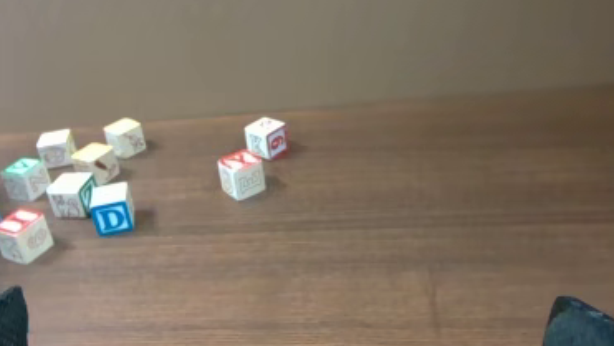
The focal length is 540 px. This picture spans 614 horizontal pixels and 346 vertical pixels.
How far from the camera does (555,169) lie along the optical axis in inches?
18.47

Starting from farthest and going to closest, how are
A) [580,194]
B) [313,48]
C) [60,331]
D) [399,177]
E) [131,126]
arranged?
[313,48] → [131,126] → [399,177] → [580,194] → [60,331]

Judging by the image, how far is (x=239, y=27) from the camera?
0.583 m

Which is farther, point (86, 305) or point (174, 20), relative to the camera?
point (174, 20)

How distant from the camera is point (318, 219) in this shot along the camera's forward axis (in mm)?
437

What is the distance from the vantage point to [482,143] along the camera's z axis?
0.520 m

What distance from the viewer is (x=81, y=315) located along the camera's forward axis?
36.7cm

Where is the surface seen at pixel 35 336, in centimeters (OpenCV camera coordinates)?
(-17.8, 10.7, 35.4)

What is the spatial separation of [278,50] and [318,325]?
13.62 inches

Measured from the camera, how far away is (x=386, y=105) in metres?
0.611

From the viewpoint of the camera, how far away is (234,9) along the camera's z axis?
573mm

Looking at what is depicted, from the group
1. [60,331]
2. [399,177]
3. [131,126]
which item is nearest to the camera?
[60,331]

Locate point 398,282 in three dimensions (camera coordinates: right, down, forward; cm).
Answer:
(6.0, 7.2, 36.8)

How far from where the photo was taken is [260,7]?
1.876ft

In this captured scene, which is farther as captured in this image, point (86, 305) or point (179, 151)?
point (179, 151)

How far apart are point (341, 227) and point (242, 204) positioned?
0.306 feet

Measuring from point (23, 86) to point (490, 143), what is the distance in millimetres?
531

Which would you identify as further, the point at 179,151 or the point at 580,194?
the point at 179,151

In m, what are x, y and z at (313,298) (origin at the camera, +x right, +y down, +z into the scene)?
(0.004, 0.082, 0.363)

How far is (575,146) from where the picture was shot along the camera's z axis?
0.499 metres

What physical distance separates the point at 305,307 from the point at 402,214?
12.2cm

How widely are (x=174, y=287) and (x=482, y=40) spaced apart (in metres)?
0.420

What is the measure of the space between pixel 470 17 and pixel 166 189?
36.8 cm
